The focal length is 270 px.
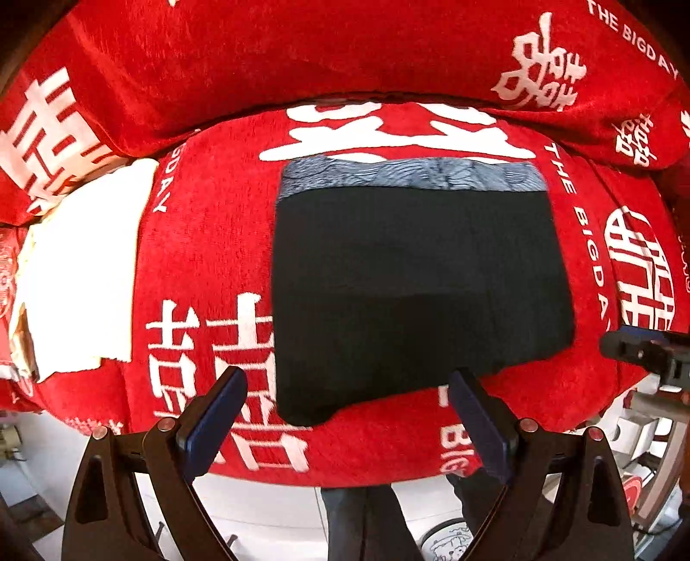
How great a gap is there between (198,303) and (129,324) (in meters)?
0.13

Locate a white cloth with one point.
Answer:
(82,268)

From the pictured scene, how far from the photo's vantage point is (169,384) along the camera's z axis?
0.26 metres

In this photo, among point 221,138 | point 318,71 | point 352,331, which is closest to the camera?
point 352,331

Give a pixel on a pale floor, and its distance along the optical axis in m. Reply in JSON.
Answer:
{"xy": [268, 514], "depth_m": 0.689}

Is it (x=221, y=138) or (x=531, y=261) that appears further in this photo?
(x=221, y=138)

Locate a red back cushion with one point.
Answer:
[302, 56]

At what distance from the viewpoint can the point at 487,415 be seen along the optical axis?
0.08 m

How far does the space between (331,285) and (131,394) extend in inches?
13.44

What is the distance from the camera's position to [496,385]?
9.70 inches

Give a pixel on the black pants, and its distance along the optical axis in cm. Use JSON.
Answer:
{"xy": [414, 285], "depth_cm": 18.8}

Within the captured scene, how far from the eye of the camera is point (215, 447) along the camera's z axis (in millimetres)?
78

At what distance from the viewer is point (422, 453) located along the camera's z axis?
0.821 feet

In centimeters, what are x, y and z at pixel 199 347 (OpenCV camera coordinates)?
(-16.2, 5.8, 25.7)

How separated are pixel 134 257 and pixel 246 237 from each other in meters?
0.19

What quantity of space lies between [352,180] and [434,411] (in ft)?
0.76

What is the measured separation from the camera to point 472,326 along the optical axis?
18.2 centimetres

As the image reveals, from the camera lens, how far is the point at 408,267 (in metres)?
0.19

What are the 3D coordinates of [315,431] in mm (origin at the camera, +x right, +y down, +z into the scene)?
(-32, 142, 249)

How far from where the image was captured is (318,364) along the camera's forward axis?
186mm

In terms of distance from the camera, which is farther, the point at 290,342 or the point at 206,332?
the point at 206,332
